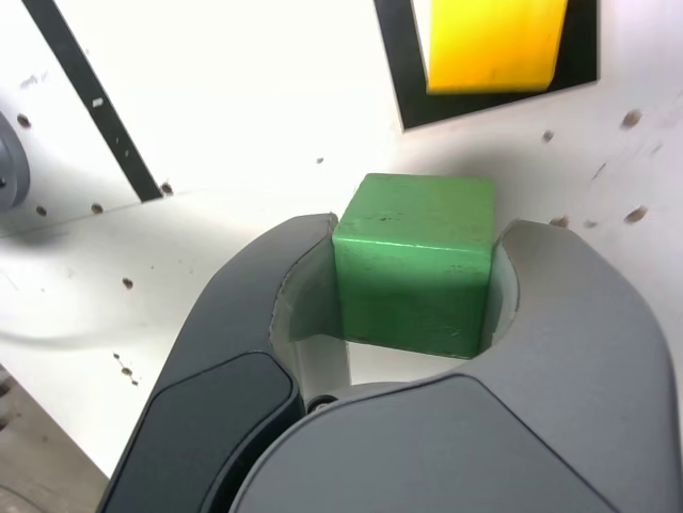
Tell me if the green cube is wider than 0.78 inches.
Options: Yes | No
Answer:
Yes
In terms of distance to the camera, which is greater: the green cube or the narrow black strip located at [114, 133]?
Options: the narrow black strip | the green cube
Answer:
the narrow black strip
